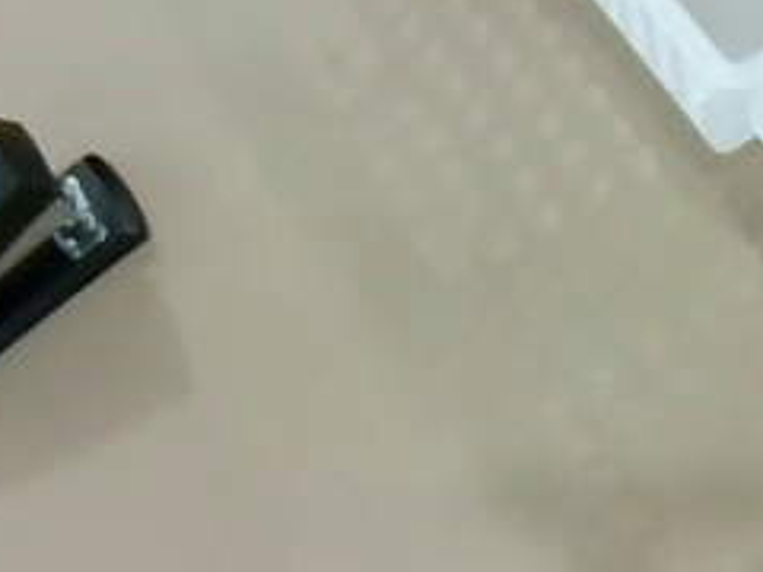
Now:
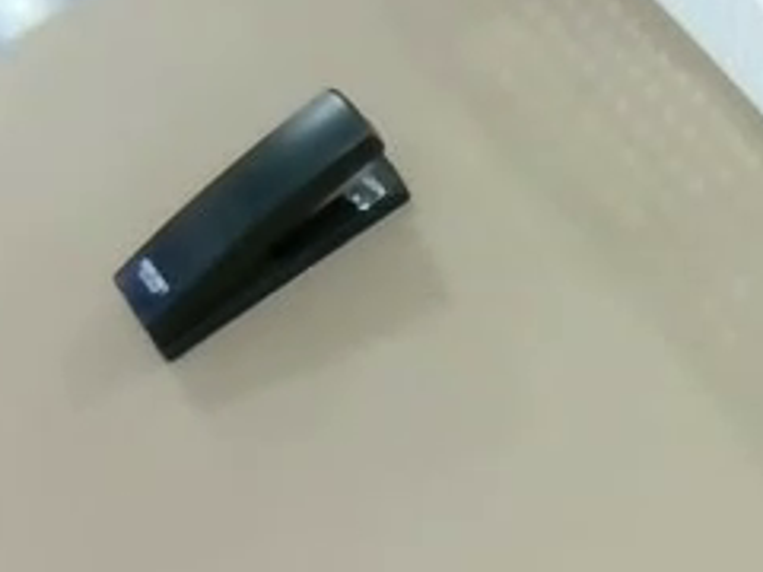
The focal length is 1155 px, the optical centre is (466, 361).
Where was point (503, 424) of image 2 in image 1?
[246, 568]
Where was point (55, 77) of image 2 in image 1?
out of view
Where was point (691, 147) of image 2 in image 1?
[551, 146]
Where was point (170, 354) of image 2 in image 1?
out of view
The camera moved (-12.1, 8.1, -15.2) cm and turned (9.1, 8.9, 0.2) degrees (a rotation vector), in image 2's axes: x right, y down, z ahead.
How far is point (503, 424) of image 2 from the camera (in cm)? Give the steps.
Match in image 1: (246, 568)
Lens distortion: small
Corrected for the turn = (246, 568) rotated by (-9.1, -8.9, -0.2) degrees = (39, 780)
Disparity in x = 39 - 503 = -464 px
Pixels from centre = 39 - 466 = -427 px
Depth = (focal length × move right - pixels from centre × move ahead) / disparity = (1155 × (-12.1) - (-427) × (-15.2)) / (-464) = (-13975.5 - 6490.4) / (-464) = -20465.9 / (-464) = 44.1 cm
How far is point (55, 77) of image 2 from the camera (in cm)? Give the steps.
Match in image 1: out of view, so can't triangulate
Depth by eye ≈ 49.3 cm
